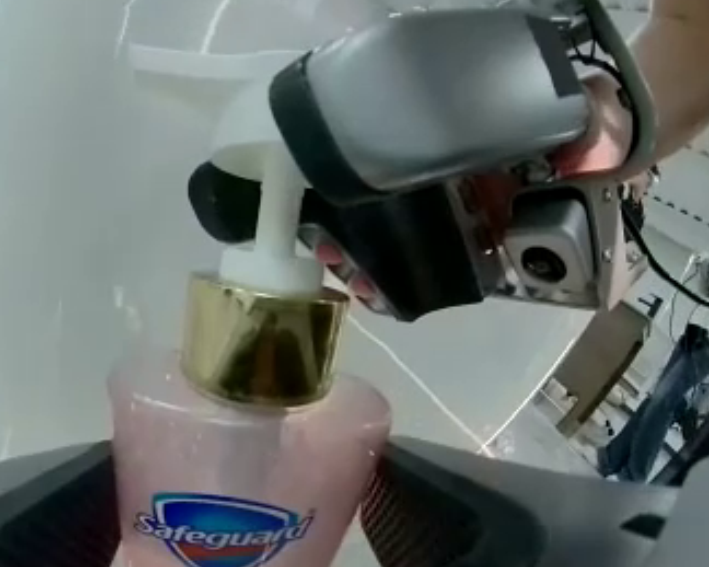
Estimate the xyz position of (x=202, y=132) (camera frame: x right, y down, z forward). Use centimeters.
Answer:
(-8.8, -9.4, 17.5)

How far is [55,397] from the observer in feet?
0.662

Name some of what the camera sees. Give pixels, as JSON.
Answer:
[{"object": "pink bottle", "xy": [226, 563]}]

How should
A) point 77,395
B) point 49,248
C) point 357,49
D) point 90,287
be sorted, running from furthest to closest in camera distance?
1. point 77,395
2. point 90,287
3. point 49,248
4. point 357,49

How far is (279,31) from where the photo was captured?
0.578 ft

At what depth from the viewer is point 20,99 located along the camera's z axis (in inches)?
4.19

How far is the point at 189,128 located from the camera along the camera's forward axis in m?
0.169

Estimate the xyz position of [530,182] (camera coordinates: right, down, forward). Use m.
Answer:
(0.068, -0.037, 0.123)

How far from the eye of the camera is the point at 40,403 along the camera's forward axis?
0.643 ft

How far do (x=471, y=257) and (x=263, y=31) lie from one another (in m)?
0.179

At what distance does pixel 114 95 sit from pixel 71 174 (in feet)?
0.181

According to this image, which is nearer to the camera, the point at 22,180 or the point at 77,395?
the point at 22,180

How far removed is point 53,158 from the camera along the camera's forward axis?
13.1cm

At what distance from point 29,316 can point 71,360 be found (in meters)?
0.052

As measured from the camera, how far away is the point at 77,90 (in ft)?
0.403

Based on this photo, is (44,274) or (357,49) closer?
(357,49)

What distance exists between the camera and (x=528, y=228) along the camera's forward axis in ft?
0.392

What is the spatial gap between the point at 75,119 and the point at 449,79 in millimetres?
193
